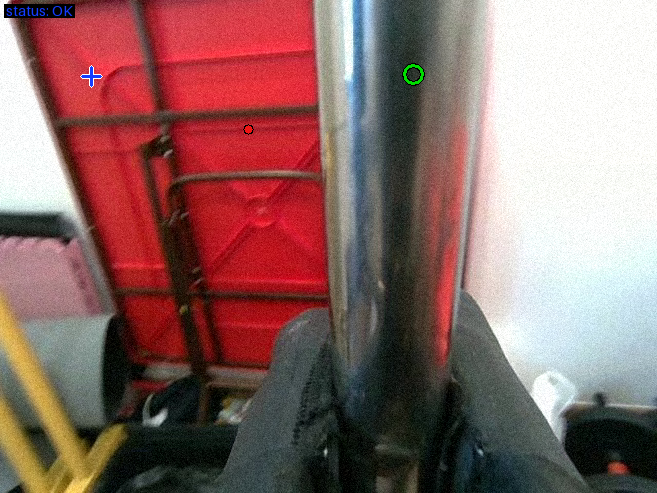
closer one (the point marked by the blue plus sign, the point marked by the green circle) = The point marked by the green circle.
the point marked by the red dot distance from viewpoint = 0.802 meters.
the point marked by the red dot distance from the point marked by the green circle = 0.781 meters.
